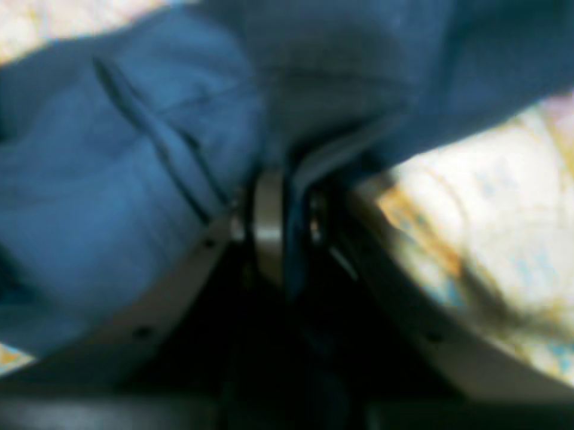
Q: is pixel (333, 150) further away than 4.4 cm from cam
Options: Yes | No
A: Yes
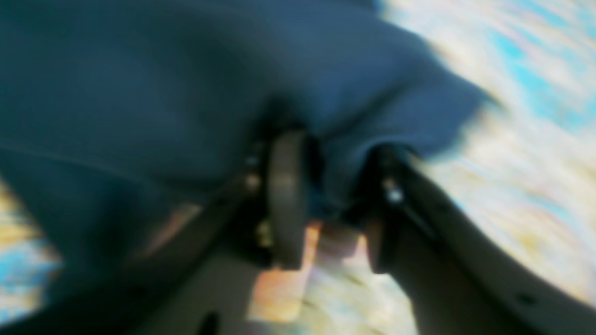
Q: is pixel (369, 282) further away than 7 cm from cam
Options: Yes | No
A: Yes
